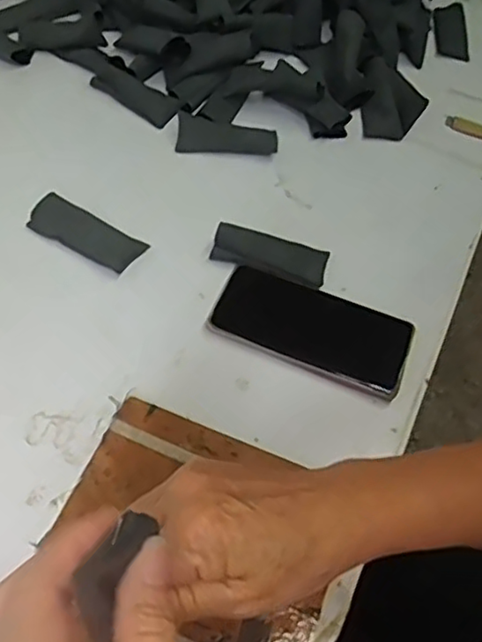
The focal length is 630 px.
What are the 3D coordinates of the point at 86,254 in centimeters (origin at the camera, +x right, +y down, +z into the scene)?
(-13.5, -5.8, 54.6)

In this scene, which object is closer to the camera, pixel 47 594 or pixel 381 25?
pixel 47 594

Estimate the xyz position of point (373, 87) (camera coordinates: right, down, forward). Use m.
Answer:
(0.148, -0.262, 0.694)

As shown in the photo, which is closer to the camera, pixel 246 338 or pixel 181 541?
pixel 181 541

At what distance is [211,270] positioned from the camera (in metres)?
0.556

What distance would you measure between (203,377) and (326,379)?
98 mm

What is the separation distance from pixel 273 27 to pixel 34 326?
479mm

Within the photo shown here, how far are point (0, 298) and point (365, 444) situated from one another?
31.7cm

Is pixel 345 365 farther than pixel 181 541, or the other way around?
pixel 345 365

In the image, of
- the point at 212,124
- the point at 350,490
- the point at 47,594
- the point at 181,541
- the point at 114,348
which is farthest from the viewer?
the point at 212,124

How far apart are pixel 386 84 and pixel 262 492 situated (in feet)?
1.817

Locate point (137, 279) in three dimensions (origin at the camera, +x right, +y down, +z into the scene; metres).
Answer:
(-0.090, -0.036, 0.542)

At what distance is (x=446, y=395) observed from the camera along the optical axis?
1360mm

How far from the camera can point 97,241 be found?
1.804 ft

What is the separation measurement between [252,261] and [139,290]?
101 mm

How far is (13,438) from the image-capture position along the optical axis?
1.498 feet

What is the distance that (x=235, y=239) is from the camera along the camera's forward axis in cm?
55.1

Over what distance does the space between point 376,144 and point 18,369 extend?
434mm

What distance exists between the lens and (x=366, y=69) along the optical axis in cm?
72.0

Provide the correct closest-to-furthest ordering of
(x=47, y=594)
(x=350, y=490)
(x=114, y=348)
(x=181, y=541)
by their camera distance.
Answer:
(x=47, y=594)
(x=181, y=541)
(x=350, y=490)
(x=114, y=348)

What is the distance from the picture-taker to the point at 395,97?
2.239ft

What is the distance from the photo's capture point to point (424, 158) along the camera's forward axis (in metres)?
0.670

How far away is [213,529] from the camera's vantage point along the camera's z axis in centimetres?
25.8
